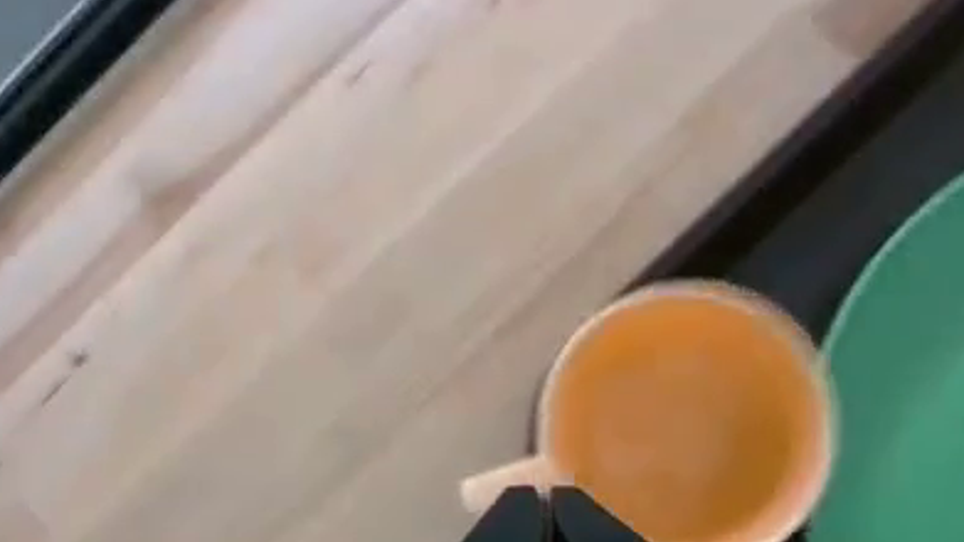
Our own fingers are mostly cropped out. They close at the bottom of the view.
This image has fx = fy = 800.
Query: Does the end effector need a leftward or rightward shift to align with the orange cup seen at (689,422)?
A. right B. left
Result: A
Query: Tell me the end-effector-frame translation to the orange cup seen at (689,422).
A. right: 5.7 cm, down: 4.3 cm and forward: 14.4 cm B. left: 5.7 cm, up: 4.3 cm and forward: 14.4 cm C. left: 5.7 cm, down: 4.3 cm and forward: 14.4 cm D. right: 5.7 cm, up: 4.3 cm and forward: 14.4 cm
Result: A
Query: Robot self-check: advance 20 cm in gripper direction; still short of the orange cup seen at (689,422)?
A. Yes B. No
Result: B
